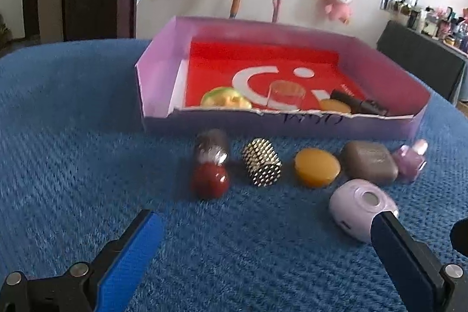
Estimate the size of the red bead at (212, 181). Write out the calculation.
Physical size ≈ 2.6 cm
Edge pixels: (192, 181), (229, 181)
Apparent size = 229 - 192 = 37 px
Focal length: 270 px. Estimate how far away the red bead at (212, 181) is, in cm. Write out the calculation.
Depth = focal length · physical size / apparent size = 270 · 2.6 / 37 = 19.0 cm
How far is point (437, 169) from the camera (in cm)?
26.1
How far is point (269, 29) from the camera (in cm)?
40.3
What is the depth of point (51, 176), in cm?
16.6
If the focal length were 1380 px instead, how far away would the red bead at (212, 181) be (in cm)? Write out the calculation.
Depth = focal length · physical size / apparent size = 1380 · 2.6 / 37 = 97.0 cm
